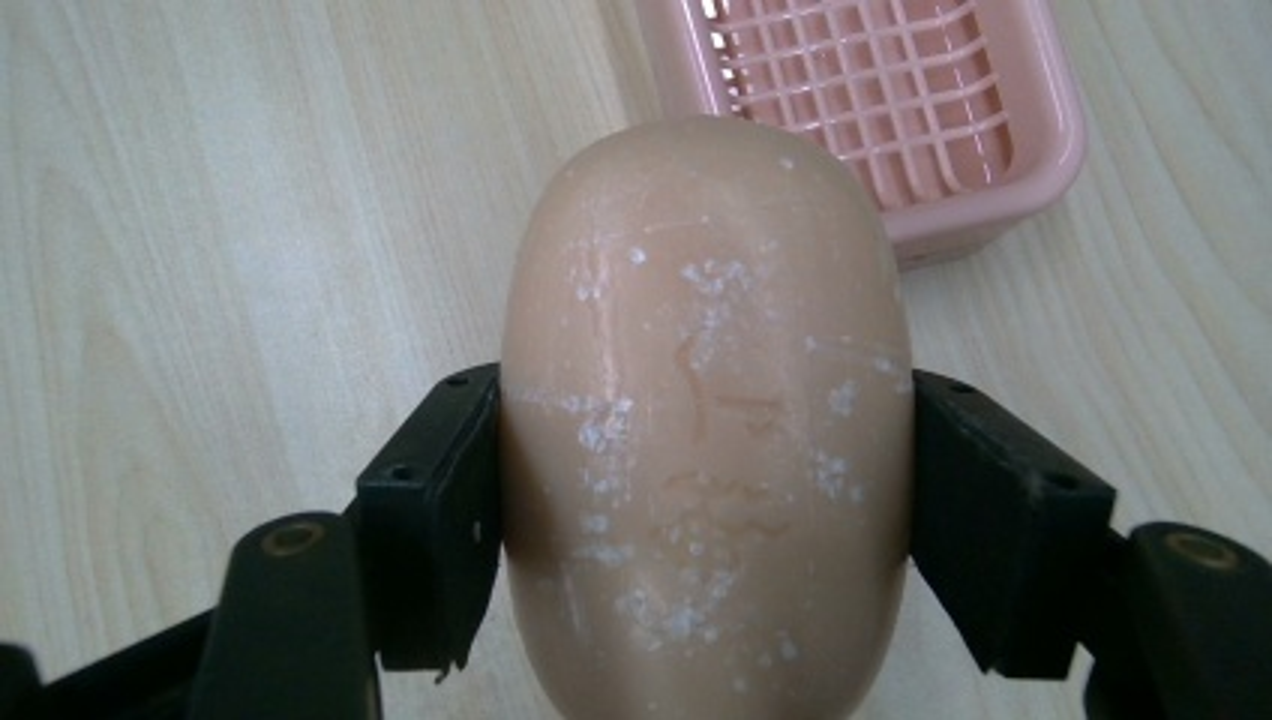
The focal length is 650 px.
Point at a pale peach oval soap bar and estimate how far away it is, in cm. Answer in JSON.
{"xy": [709, 412], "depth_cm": 6.9}
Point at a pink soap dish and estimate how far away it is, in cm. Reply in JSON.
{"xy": [919, 82], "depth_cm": 15.9}
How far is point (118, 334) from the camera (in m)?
0.166
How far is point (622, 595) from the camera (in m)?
0.070
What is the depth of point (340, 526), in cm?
6.5
